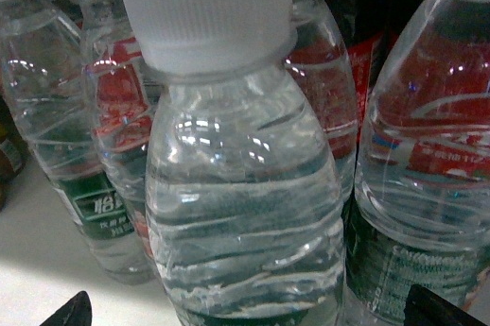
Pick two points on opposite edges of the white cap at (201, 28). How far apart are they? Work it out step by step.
Physical size ≈ 2.9 cm
Endpoints: (132, 28), (289, 28)
Size in the image = 289 - 132 = 157 px
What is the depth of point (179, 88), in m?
0.075
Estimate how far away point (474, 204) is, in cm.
12.7
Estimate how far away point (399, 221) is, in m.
0.142
